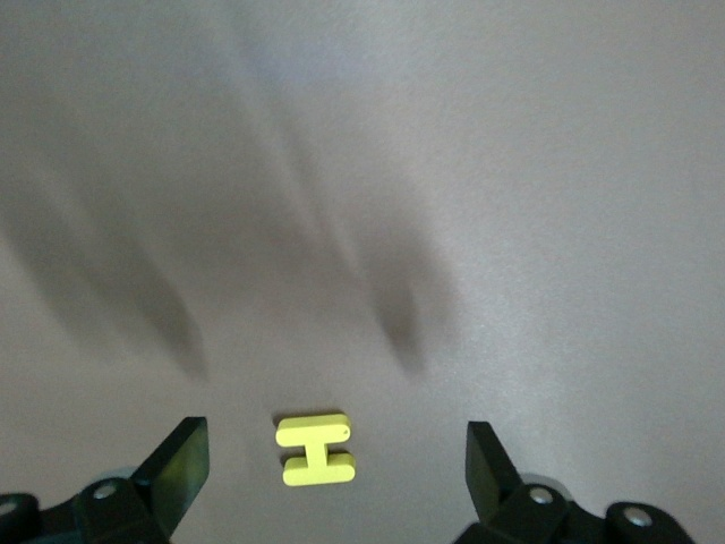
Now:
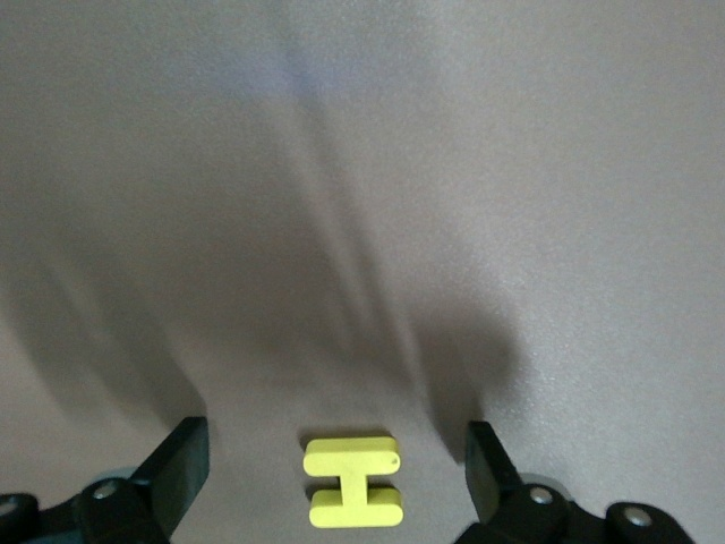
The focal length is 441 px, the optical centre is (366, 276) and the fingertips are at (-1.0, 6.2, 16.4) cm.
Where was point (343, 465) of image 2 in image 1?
[307, 437]
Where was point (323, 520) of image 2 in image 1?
[294, 480]
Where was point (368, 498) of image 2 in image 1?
[328, 461]
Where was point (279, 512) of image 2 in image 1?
[259, 476]
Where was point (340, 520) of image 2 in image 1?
[307, 479]
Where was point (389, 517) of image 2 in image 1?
[344, 474]
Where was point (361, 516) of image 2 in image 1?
[323, 475]
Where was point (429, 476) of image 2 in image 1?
[375, 442]
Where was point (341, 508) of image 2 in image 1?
[307, 470]
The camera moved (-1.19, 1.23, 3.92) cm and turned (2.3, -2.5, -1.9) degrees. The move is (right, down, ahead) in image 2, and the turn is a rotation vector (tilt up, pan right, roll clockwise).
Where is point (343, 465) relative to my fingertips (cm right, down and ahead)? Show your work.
Same point in image 1: (307, 437)
Lens distortion: small
Without the rotation = (307, 437) rotated by (-2.3, 2.5, 1.9) degrees = (320, 455)
Shift in x = 320 - 343 = -23 px
Pixels from centre = 320 - 366 = -46 px
Depth = (focal length * move right - pixels from centre * move ahead) / shift = (441 * (-1.19) - (-46) * 3.92) / (-23) = (-524.79 - (-180.32)) / (-23) = -344.47 / (-23) = 15.0 cm
Right of the camera = (x - centre x) * depth / focal length = (343 - 366) * 15.0 / 441 = -0.8 cm
Down from the camera = (y - centre y) * depth / focal length = (465 - 276) * 15.0 / 441 = 6.4 cm
From the fingertips = (right, down, depth) - fingertips = (-0.8, 6.4, 15.0) - (-1.0, 6.2, 16.4) = (0.2, 0.2, -1.4) cm
Between the fingers? yes
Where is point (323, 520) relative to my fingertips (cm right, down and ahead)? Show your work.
Same point in image 1: (294, 480)
Lens distortion: small
Without the rotation = (294, 480) rotated by (-2.3, 2.5, 1.9) degrees = (305, 498)
Shift in y = 498 - 520 = -22 px
Pixels from centre = 498 - 276 = 222 px
Depth = (focal length * move down - pixels from centre * move ahead) / shift = (441 * 1.23 - 222 * 3.92) / (-22) = (542.43 - 870.24) / (-22) = -327.81 / (-22) = 14.9 cm
Right of the camera = (x - centre x) * depth / focal length = (323 - 366) * 14.9 / 441 = -1.5 cm
Down from the camera = (y - centre y) * depth / focal length = (520 - 276) * 14.9 / 441 = 8.2 cm
From the fingertips = (right, down, depth) - fingertips = (-1.5, 8.2, 14.9) - (-1.0, 6.2, 16.4) = (-0.5, 2.0, -1.5) cm
Between the fingers? no
